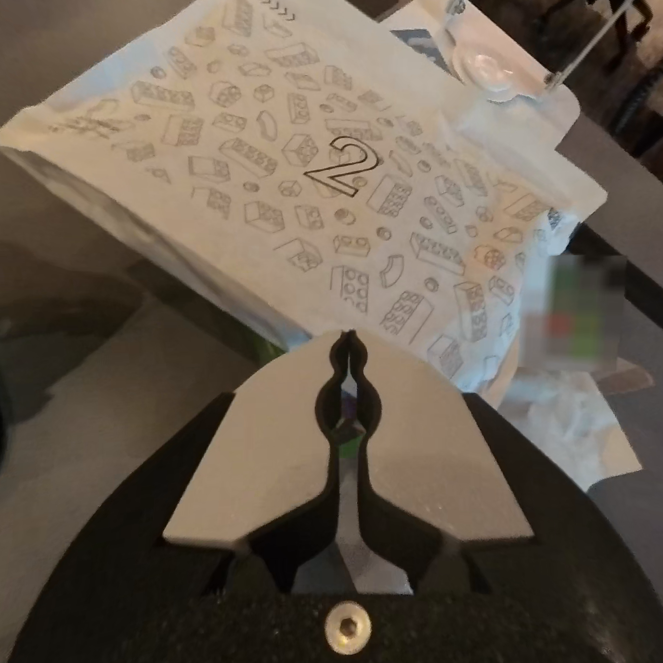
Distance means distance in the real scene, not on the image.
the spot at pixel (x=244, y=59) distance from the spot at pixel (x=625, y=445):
31.7cm.
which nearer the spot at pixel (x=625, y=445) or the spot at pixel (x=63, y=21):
The spot at pixel (x=625, y=445).
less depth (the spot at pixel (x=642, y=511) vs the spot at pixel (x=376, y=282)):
The spot at pixel (x=376, y=282).
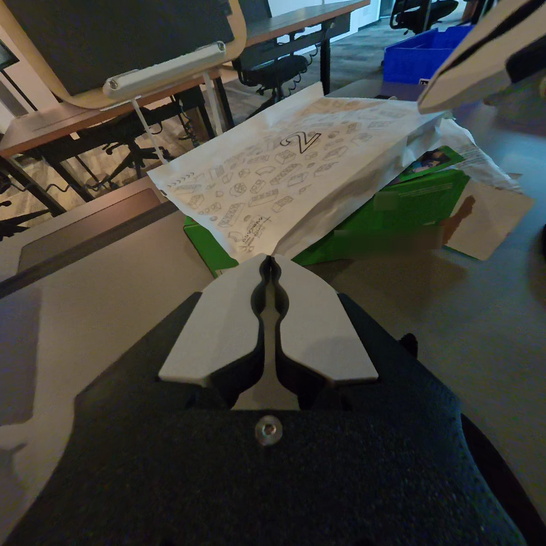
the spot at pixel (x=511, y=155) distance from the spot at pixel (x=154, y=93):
158.1cm.
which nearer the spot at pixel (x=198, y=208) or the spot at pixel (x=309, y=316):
The spot at pixel (x=309, y=316).
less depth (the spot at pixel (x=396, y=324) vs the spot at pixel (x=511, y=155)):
The spot at pixel (x=396, y=324).
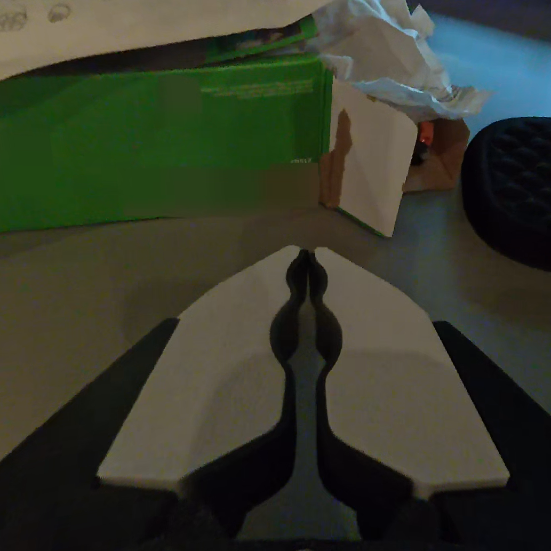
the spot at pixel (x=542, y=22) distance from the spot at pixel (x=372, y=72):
25.2cm.
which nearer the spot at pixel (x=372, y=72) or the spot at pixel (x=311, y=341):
The spot at pixel (x=311, y=341).
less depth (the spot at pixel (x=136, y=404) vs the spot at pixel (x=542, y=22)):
The spot at pixel (x=136, y=404).
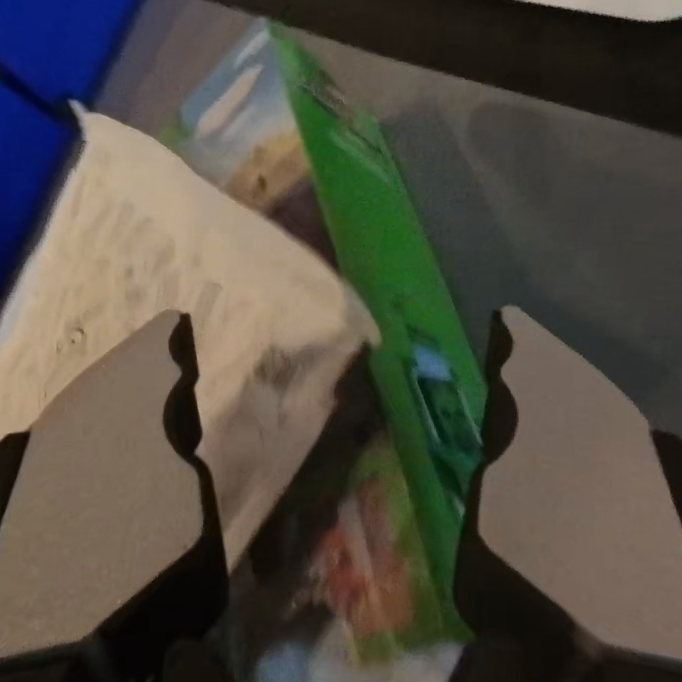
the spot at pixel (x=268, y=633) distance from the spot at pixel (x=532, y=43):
27.9cm.
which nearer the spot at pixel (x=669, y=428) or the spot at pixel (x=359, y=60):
The spot at pixel (x=669, y=428).
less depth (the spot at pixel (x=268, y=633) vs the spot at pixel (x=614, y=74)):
The spot at pixel (x=268, y=633).
